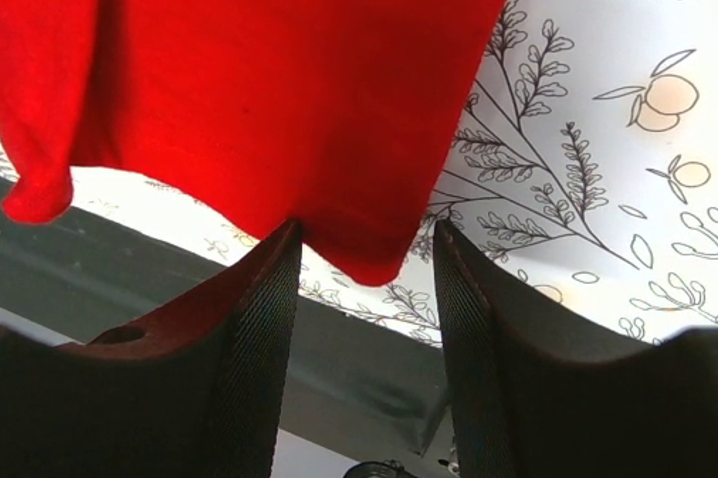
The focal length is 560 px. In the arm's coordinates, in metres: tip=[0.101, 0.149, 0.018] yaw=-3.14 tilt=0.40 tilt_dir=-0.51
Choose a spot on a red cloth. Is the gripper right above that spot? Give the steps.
Red cloth: pixel (233, 9)
Going straight down, the gripper lands at: (369, 225)
Error right in the image ~ -0.033 m
Error up in the image ~ 0.057 m
Image right, in the arm's axes = (cos(yaw), sin(yaw)) = (cos(-3.14), sin(-3.14)) = (-1.000, -0.002)
Image up, in the arm's axes = (-sin(yaw), cos(yaw)) = (0.002, -1.000)
Move = error right * image right + error up * image up = -0.033 * (-1.000, -0.002) + 0.057 * (0.002, -1.000) = (0.033, -0.057) m
Goal = tip + move = (0.101, 0.149) + (0.033, -0.057) = (0.134, 0.092) m
Distance to move = sqrt(0.033**2 + (-0.057)**2) = 0.066 m
Lined up (within 0.02 m)? 0.066 >= 0.02, so no
